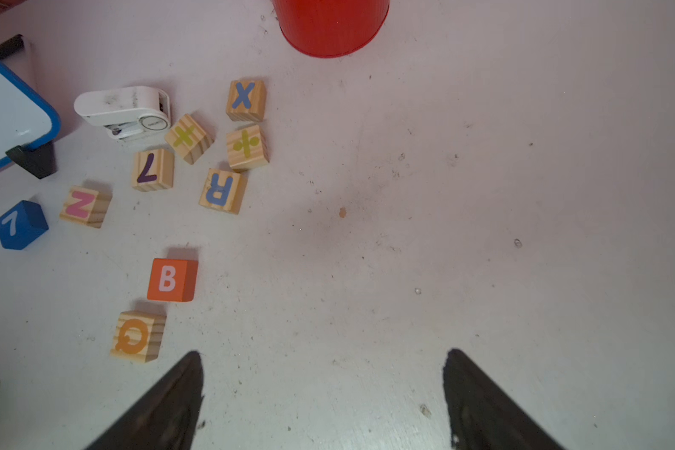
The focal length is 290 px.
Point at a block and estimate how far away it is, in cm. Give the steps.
Pixel: (21, 224)
Opposite edges: (9, 210), (32, 241)
Apparent size = sqrt((32 - 9)^2 + (241 - 210)^2) = 39 px
Real size ≈ 3.4 cm
Distance = focal length * real size / apparent size = 290 * 3.4 / 39 = 25.3 cm
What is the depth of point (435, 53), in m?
0.25
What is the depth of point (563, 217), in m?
0.21
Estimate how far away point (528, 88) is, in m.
0.23
